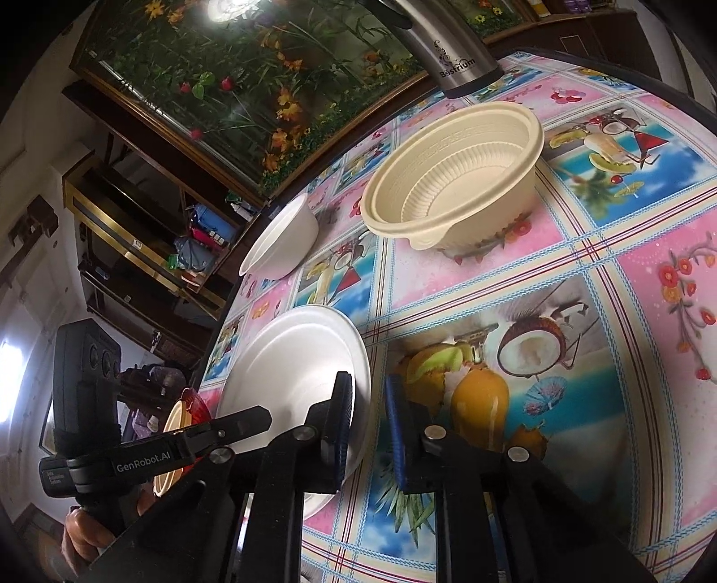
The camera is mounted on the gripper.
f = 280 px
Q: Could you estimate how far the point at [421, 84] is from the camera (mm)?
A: Close to 865 millimeters.
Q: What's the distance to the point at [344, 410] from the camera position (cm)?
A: 9.3 centimeters.
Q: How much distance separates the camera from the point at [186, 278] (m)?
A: The camera is 1.874 meters from the point at [186, 278].
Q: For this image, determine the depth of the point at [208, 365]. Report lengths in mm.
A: It's roughly 472 millimeters from the lens.
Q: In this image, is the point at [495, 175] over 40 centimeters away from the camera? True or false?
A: False
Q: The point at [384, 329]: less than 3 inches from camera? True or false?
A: False
